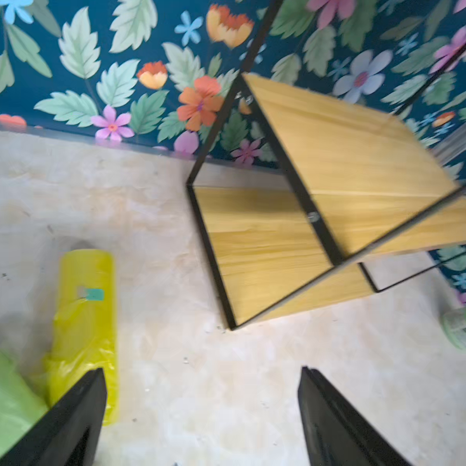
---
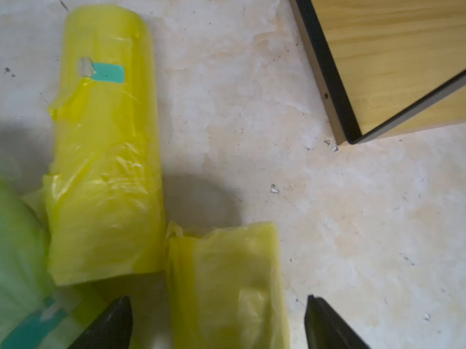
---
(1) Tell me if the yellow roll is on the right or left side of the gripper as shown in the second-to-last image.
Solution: left
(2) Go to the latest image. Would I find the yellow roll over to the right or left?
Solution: left
